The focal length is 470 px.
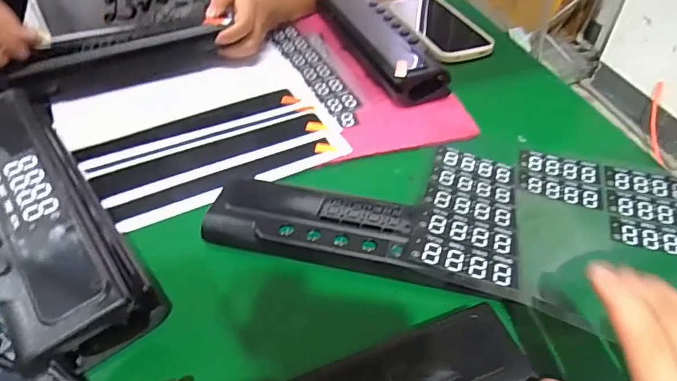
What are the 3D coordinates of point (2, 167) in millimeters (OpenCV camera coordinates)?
(-239, -16, 349)

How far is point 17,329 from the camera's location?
27.7 centimetres

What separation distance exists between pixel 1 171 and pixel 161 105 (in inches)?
6.83

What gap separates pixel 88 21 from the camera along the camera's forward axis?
2.162 feet

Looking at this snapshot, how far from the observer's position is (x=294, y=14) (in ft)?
2.071

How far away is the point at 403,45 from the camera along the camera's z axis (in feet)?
1.718

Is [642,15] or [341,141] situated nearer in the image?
[341,141]

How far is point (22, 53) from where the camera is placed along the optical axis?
0.462m

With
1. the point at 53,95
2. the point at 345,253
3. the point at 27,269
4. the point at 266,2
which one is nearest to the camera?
the point at 27,269

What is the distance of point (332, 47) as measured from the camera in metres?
0.590

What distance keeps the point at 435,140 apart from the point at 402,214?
12.8cm

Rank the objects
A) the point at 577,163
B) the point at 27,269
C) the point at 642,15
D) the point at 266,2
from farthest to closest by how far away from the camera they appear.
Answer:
the point at 642,15 > the point at 266,2 > the point at 577,163 > the point at 27,269

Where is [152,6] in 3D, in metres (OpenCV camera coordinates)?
(-0.252, -0.250, 0.667)

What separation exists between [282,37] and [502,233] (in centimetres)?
39.7

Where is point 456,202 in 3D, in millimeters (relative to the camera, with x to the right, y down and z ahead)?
(98, 10, 378)

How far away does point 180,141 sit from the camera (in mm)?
465

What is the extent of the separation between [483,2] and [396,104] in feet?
6.147

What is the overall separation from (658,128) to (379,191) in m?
1.641

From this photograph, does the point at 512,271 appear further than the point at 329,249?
No

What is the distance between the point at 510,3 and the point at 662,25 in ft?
2.749

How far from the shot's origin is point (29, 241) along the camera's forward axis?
1.003 feet

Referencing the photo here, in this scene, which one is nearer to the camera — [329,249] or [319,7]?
[329,249]

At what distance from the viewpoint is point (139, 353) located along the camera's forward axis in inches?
12.80
